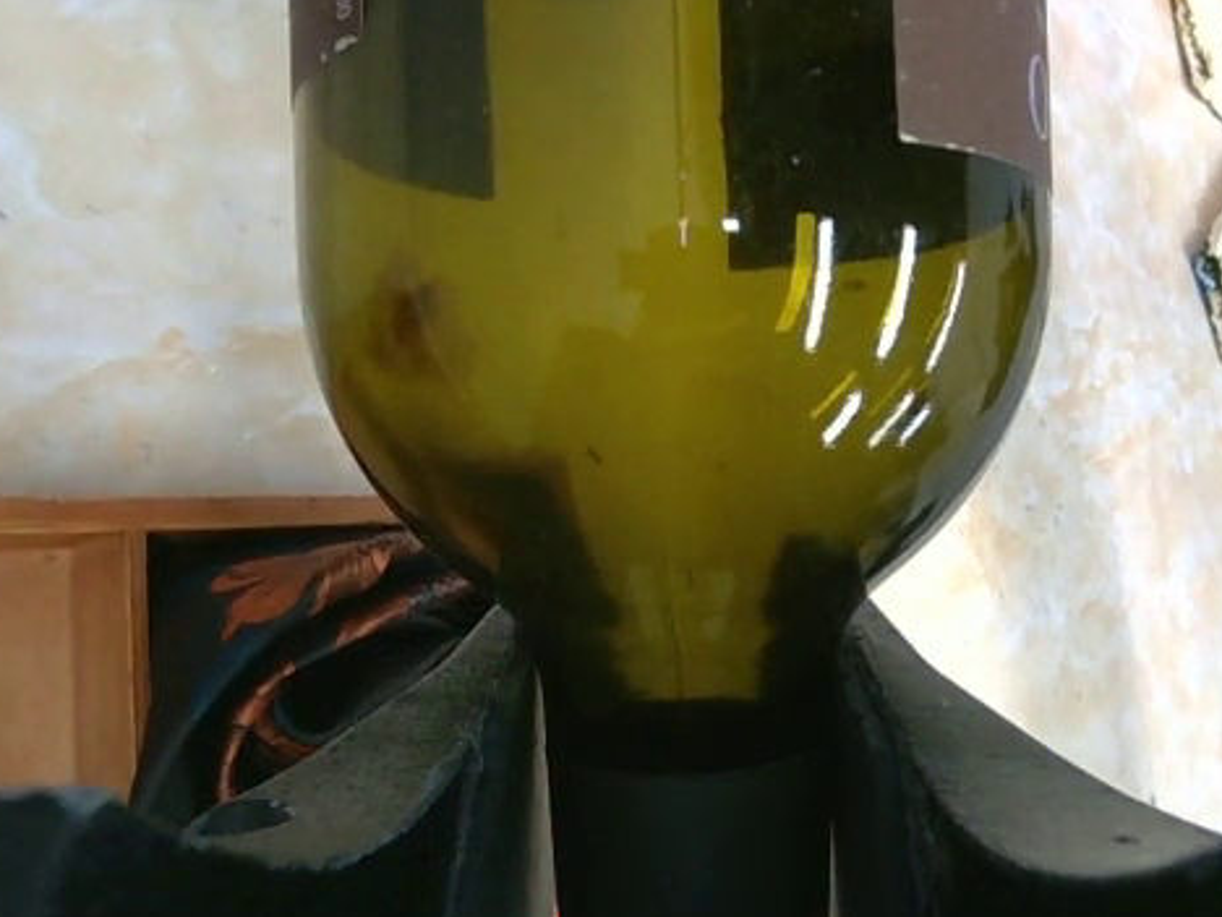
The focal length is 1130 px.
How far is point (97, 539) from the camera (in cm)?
21.2
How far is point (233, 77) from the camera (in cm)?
27.5
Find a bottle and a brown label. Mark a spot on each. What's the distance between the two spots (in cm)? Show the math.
Bottle: at (674, 296), depth ≈ 8.3 cm
Brown label: at (967, 87), depth ≈ 9.1 cm
Difference across the image ≈ 3.0 cm
Depth difference = 9.1 − 8.3 = 0.8 cm
Straight-line distance = √(difference across the image² + depth difference²) = √(3.0² + 0.8²) = 3.1 cm
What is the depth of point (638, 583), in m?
0.093
